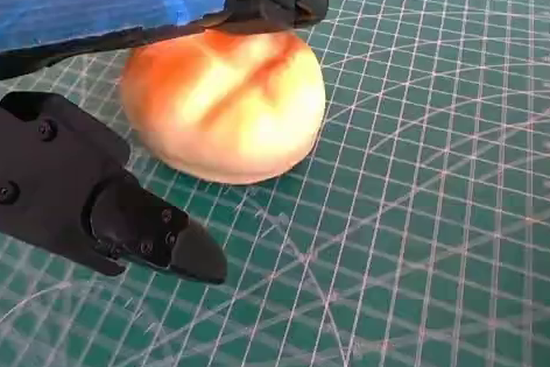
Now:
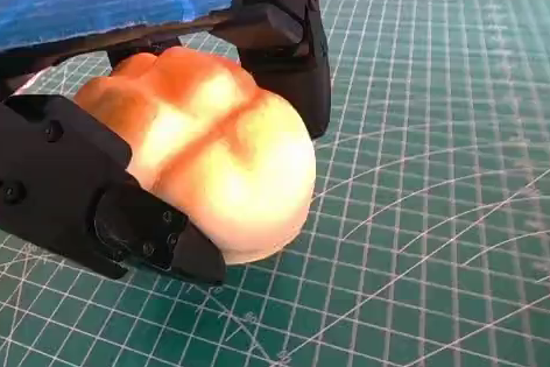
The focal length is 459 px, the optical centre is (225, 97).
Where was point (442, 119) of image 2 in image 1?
[477, 34]
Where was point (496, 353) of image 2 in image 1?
[498, 258]
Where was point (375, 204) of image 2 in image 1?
[403, 119]
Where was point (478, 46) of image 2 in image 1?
out of view
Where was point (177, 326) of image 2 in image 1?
[218, 223]
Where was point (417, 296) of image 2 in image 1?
[434, 206]
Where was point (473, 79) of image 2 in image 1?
out of view
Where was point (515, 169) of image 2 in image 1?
[543, 90]
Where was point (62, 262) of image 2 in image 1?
hidden
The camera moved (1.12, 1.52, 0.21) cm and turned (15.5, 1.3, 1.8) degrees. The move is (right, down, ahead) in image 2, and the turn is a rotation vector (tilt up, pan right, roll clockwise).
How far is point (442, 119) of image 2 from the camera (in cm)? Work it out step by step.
Same point in image 1: (477, 34)
Lens distortion: small
Without the rotation = (477, 34) rotated by (-15.5, -1.3, -1.8) degrees = (463, 151)
Shift in y = 151 - 119 = 32 px
Pixels from centre = 151 - 97 = 54 px
Depth = (focal length · move down - pixels from centre · move ahead) / shift = (459 · 1.52 - 54 · 0.21) / 32 = (697.68 - 11.34) / 32 = 686.34 / 32 = 21.4 cm
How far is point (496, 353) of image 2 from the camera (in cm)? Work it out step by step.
Same point in image 1: (498, 258)
Lens distortion: small
Without the rotation = (498, 258) rotated by (-15.5, -1.3, -1.8) degrees = (530, 402)
Shift in y = 402 - 353 = 49 px
Pixels from centre = 402 - 97 = 305 px
Depth = (focal length · move down - pixels from centre · move ahead) / shift = (459 · 1.52 - 305 · 0.21) / 49 = (697.68 - 64.05) / 49 = 633.63 / 49 = 12.9 cm
